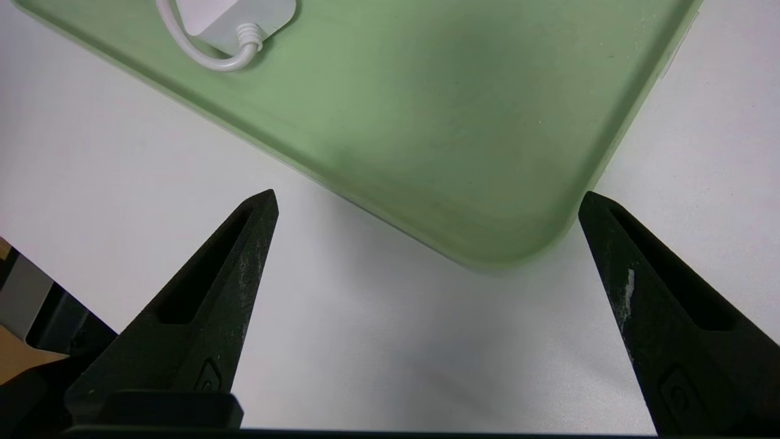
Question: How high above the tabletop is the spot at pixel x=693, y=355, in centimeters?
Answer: 10.6

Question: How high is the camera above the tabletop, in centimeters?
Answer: 18.8

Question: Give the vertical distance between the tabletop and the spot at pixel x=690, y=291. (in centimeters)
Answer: 9.5

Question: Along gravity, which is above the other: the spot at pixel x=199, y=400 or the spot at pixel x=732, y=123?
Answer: spot at pixel x=199, y=400

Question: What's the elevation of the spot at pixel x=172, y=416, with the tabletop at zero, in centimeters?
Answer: 14.4

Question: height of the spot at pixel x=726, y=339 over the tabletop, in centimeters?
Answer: 10.6

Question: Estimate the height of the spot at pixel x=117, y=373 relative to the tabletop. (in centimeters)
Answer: 13.9

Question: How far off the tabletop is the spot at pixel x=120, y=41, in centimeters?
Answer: 0.0

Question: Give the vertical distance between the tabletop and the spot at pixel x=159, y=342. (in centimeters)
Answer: 13.3

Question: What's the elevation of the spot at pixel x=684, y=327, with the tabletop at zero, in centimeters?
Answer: 10.4

